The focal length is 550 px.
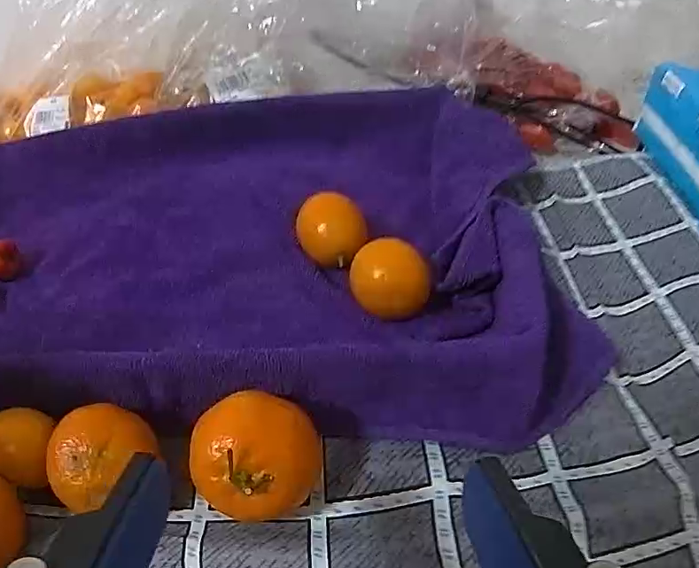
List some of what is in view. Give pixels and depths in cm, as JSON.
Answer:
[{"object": "big orange", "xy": [254, 454], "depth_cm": 15.5}]

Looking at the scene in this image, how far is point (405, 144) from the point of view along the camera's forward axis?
1.038ft

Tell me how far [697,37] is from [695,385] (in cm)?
32.6

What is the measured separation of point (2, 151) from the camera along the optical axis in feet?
1.065

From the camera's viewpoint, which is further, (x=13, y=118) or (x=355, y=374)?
(x=13, y=118)

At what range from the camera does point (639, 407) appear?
0.190 metres

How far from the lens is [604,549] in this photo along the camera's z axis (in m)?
0.147

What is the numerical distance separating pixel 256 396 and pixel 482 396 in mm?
76

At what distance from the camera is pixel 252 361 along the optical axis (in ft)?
0.584

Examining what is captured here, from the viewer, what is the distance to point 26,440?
0.555ft

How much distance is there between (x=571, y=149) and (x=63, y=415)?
1.023ft

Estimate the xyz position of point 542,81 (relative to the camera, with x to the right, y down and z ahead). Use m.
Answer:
(0.135, -0.143, 0.347)

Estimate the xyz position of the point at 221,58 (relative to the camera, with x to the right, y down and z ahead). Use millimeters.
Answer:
(-81, -148, 327)

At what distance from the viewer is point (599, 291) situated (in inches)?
9.48

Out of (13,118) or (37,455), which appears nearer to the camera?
(37,455)

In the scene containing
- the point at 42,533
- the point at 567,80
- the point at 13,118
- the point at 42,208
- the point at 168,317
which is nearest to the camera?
the point at 42,533

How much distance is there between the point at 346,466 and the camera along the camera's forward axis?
0.185 meters
